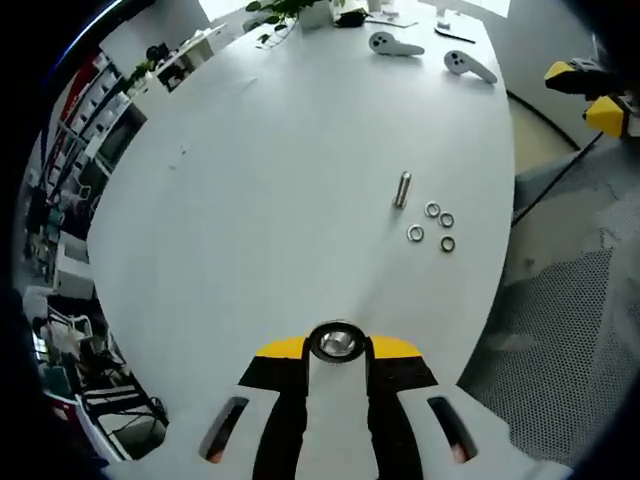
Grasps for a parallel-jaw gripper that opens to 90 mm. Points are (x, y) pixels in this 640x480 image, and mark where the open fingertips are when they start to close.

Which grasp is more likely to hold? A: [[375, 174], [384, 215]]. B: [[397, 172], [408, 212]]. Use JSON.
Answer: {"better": "B", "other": "misses"}

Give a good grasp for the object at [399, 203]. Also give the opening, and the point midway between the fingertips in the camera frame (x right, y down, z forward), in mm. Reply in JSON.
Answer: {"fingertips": [[395, 176], [408, 207]], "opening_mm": 37, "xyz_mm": [70, -54, 207]}

